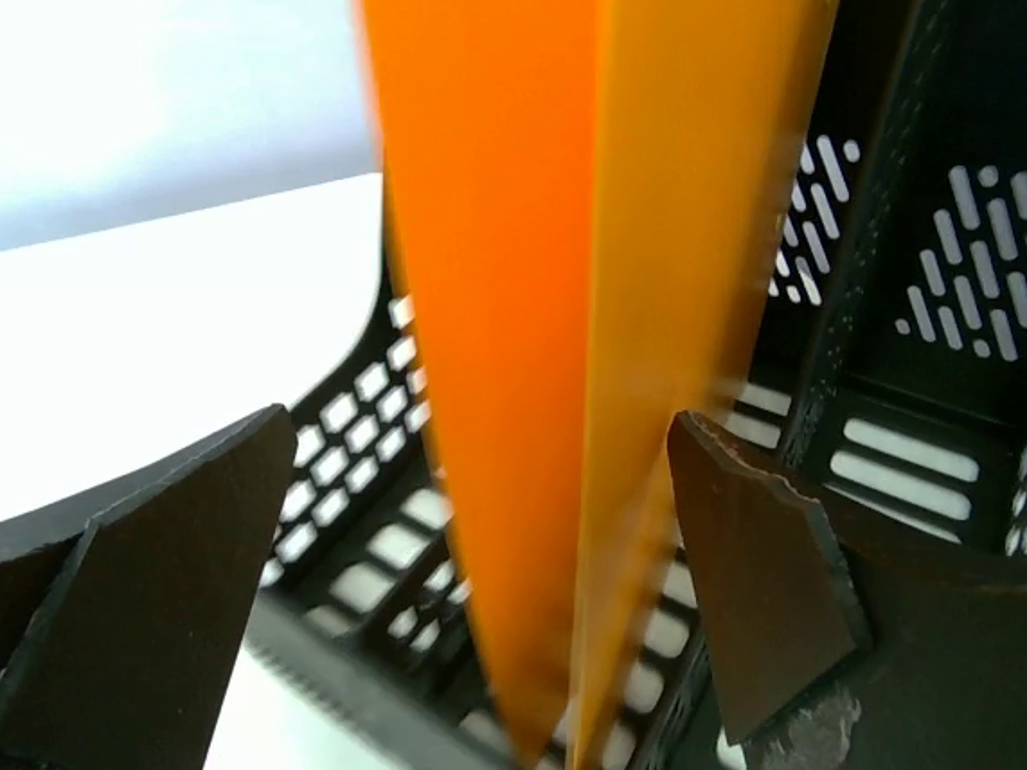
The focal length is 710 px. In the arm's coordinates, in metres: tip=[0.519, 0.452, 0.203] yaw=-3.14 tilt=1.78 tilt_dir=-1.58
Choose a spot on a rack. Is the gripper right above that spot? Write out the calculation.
Rack: pixel (959, 267)
Going straight down, the gripper lands at: (518, 748)
Gap right in the image ≈ 0.187 m
Gap up in the image ≈ 0.141 m
Image right, in the arm's axes = (cos(yaw), sin(yaw)) = (cos(-3.14), sin(-3.14)) = (-1.000, -0.002)
Image up, in the arm's axes = (-sin(yaw), cos(yaw)) = (0.002, -1.000)
Move = gap right × image right + gap up × image up = 0.187 × (-1.000, -0.002) + 0.141 × (0.002, -1.000) = (-0.187, -0.141) m
Target = tip + move = (0.519, 0.452) + (-0.187, -0.141) = (0.332, 0.311) m
Distance to move = √((-0.187)² + (-0.141)²) = 0.234 m
Lined up (within 0.02 m)? 0.234 ≥ 0.02, so no
